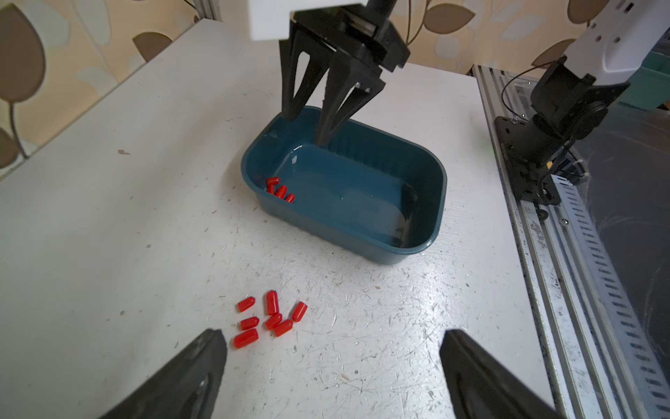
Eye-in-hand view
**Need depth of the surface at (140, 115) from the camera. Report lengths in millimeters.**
393 millimeters

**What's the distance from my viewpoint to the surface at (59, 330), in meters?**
0.228 meters

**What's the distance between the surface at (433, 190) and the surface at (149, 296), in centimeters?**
35.1 centimeters

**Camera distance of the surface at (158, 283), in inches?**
10.2 inches

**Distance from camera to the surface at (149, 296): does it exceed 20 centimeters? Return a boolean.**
true

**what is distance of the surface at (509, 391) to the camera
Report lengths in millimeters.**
63 millimeters

